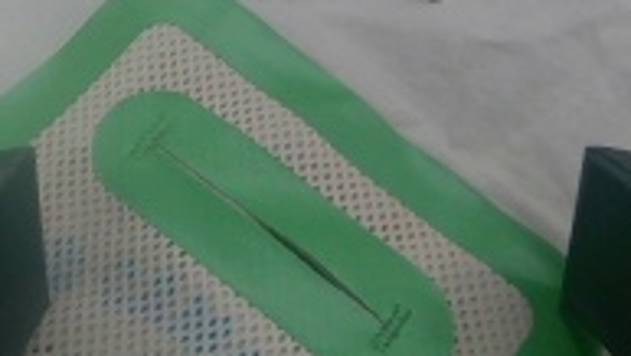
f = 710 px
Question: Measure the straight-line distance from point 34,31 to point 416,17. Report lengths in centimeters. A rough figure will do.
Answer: 6

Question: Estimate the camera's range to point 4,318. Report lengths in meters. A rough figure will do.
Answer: 0.07

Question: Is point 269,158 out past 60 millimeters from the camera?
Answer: Yes

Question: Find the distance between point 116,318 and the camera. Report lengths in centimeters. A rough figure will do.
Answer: 10

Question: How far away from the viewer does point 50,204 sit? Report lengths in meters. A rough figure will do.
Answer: 0.10

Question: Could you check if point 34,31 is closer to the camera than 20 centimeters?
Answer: Yes

